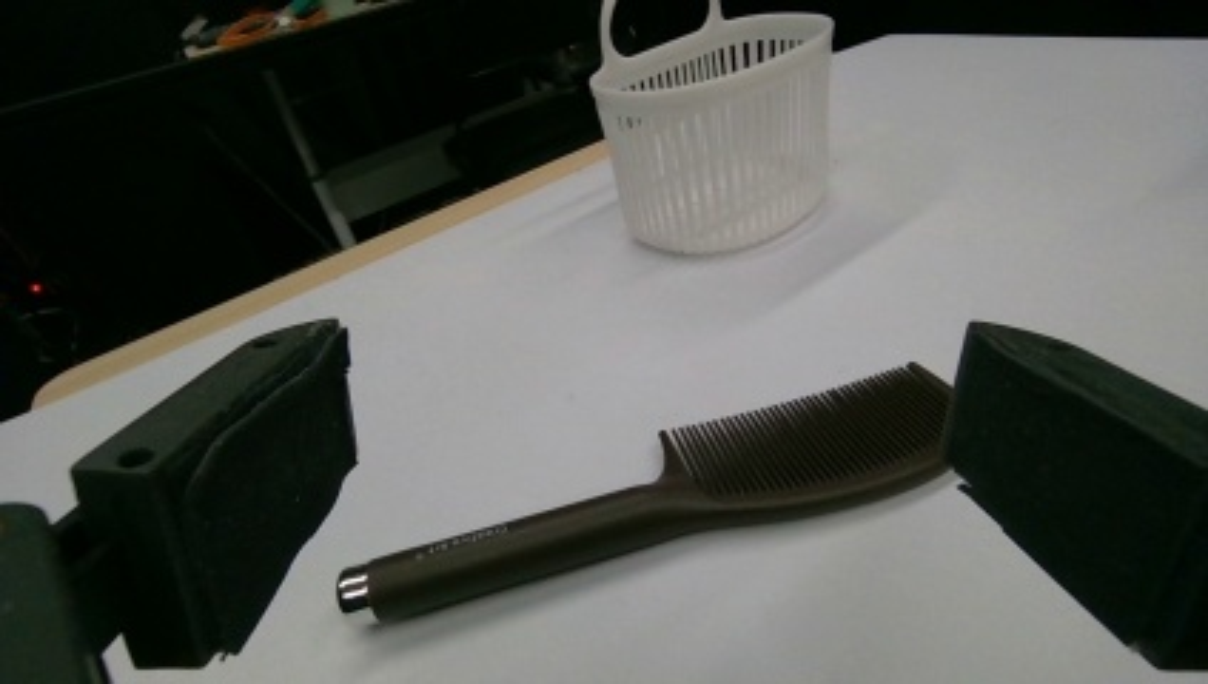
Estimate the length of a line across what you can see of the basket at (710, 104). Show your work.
Physical span ≈ 12.2 cm
Edge pixels: (603, 123), (828, 132)
Span in pixels = √((828 - 603)² + (132 - 123)²) = 225 px
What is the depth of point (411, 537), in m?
0.222
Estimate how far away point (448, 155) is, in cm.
142.1
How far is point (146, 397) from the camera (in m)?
0.336
